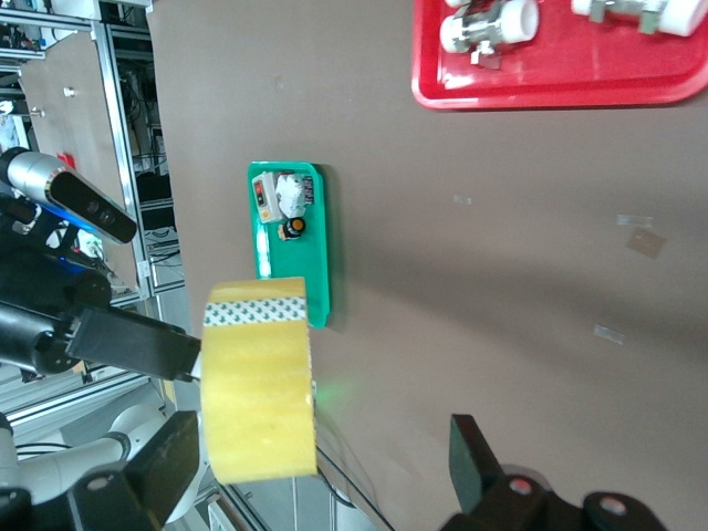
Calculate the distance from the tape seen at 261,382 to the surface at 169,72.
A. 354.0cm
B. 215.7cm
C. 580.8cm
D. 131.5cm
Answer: D. 131.5cm
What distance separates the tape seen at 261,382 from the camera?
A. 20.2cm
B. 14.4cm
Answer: A. 20.2cm
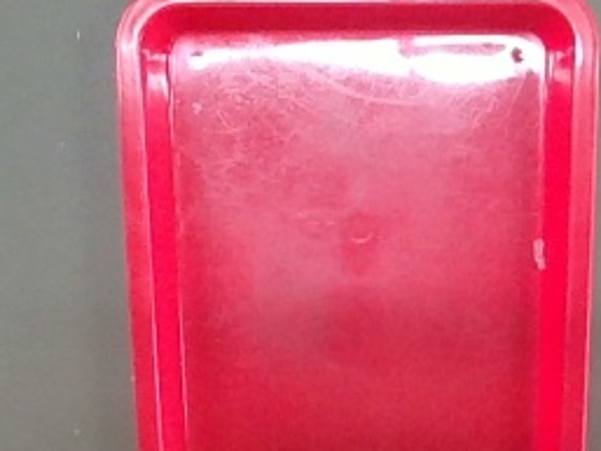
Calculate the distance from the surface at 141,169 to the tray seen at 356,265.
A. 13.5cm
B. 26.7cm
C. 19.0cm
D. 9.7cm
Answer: A. 13.5cm
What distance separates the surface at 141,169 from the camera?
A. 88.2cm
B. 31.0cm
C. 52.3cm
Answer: C. 52.3cm
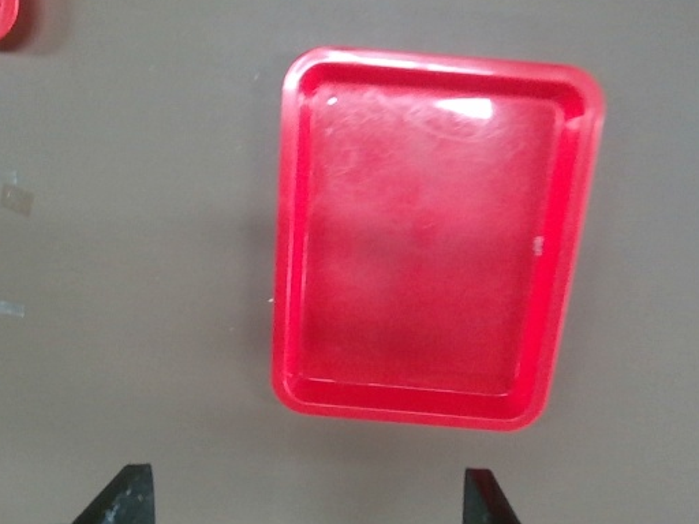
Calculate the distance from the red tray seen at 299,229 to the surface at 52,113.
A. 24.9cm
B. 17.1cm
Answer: A. 24.9cm
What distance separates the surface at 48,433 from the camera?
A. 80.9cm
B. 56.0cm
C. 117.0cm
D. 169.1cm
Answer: B. 56.0cm
